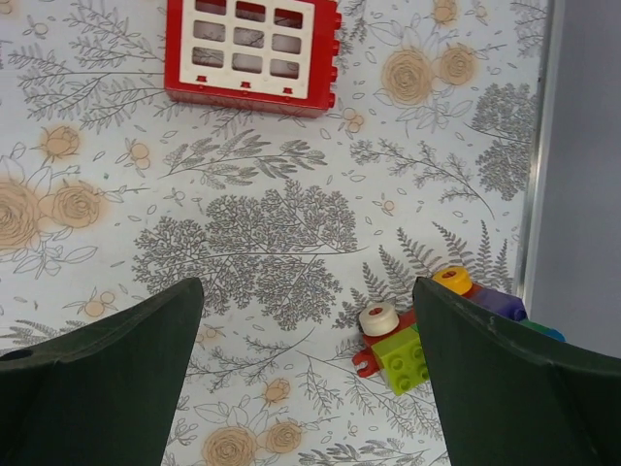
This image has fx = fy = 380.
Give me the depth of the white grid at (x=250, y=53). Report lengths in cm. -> Around 21.7 centimeters.
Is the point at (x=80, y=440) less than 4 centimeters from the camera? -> No.
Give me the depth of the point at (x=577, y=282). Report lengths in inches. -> Around 12.4 inches.
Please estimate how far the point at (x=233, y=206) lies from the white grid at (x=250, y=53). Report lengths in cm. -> Around 9.6 centimeters.
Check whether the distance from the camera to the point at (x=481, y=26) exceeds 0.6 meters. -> No.
